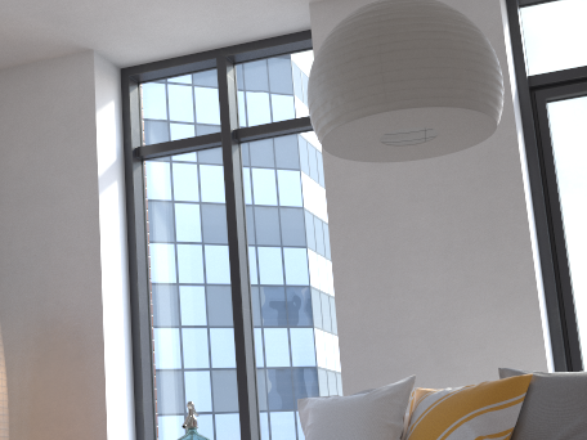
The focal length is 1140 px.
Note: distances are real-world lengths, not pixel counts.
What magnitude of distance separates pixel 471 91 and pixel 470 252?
2406mm

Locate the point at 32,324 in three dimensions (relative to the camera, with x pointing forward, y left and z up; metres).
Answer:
(6.28, 1.44, -0.58)

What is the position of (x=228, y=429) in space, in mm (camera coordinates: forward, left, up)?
(6295, 359, -1154)

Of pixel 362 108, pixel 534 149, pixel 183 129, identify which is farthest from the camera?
pixel 183 129

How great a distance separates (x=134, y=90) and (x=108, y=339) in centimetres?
158

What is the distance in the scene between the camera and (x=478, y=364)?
5485mm

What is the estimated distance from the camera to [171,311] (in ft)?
21.5

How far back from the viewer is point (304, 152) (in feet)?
21.3

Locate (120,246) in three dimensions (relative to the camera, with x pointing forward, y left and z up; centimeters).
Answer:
(649, 99, -15)

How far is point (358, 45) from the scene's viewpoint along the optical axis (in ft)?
10.8

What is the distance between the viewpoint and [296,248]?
21.0 feet

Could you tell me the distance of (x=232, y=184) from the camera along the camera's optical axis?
21.2ft

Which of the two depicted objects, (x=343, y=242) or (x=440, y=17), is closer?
(x=440, y=17)

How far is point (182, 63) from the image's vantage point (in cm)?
671

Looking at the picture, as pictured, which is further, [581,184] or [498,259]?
[581,184]

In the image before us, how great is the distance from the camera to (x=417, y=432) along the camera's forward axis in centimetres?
434

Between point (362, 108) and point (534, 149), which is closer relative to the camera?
point (362, 108)

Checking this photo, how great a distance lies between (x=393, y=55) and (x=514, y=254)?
250cm

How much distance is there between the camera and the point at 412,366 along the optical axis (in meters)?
5.58

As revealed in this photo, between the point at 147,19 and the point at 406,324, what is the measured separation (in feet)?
7.12

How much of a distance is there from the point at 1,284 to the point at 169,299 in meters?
0.95

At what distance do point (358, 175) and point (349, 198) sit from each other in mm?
128

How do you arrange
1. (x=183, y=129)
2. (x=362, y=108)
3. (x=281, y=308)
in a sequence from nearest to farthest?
(x=362, y=108)
(x=281, y=308)
(x=183, y=129)
